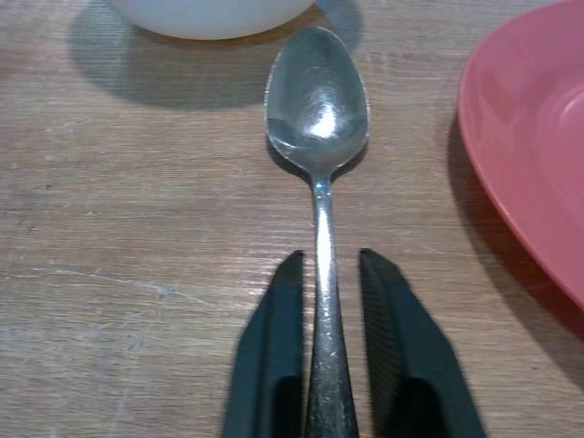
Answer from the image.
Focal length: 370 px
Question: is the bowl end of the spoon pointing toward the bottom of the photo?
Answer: no, it's toward the top

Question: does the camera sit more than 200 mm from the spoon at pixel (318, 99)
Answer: no

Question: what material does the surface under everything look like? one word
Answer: wood

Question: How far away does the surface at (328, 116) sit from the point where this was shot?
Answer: ~125 mm

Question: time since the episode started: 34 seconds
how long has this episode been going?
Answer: 34 seconds

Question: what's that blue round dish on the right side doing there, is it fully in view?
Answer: the round dish on the right is pink, not blue, and it's only partly in view.

